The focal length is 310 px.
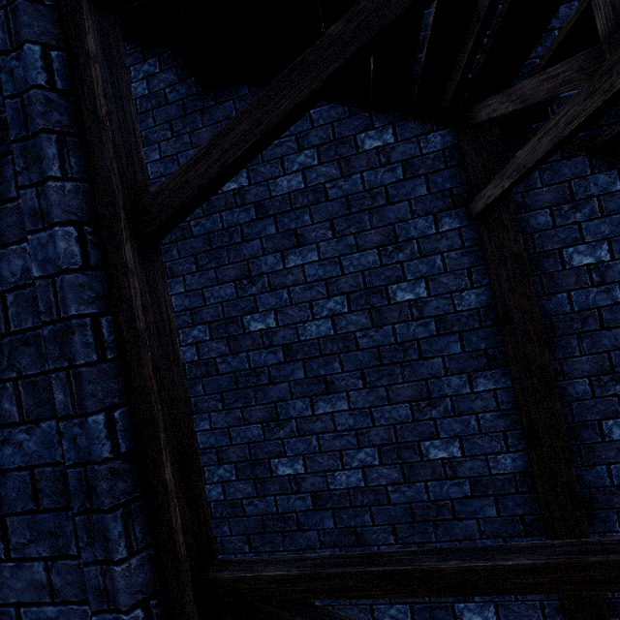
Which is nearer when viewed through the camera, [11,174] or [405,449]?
[11,174]

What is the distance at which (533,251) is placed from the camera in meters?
2.73

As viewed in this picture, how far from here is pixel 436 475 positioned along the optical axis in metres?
2.89

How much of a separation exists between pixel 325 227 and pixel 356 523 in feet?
9.60

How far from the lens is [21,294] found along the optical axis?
130 centimetres

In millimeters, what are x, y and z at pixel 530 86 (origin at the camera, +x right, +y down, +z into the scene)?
(1282, -1299, 1803)

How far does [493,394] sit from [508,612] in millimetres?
1953

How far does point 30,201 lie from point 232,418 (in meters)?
2.59

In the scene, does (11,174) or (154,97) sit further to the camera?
(154,97)

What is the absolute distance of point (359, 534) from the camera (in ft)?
9.92

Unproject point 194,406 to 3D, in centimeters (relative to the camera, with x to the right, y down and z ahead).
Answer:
(-125, 104, 335)

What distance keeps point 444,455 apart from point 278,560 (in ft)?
7.03

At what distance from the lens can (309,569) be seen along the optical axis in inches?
46.9

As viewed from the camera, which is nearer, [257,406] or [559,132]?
[559,132]

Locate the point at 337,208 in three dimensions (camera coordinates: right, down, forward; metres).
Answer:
(0.27, -1.00, 3.05)

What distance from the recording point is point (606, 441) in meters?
2.63

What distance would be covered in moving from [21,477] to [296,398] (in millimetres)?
2135

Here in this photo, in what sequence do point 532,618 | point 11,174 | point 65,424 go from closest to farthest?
point 65,424
point 11,174
point 532,618

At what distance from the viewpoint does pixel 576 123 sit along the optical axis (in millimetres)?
1339

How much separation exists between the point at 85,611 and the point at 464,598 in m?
3.16

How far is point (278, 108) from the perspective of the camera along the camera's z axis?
120 centimetres

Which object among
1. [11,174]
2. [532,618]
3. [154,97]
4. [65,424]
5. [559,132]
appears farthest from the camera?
[154,97]

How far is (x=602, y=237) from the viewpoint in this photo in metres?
2.63
